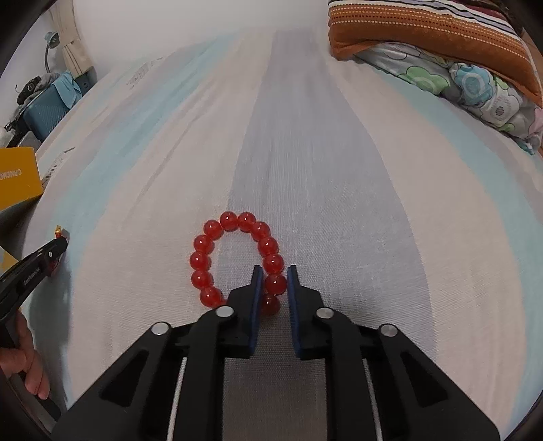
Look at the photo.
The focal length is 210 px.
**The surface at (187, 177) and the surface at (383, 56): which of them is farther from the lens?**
The surface at (383, 56), by depth.

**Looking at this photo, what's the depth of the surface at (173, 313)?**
The surface at (173, 313) sits about 118 mm away.

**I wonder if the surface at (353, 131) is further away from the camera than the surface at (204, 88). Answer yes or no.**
no

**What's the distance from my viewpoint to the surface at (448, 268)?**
That's 123 mm.

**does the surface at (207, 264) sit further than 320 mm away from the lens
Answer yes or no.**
no

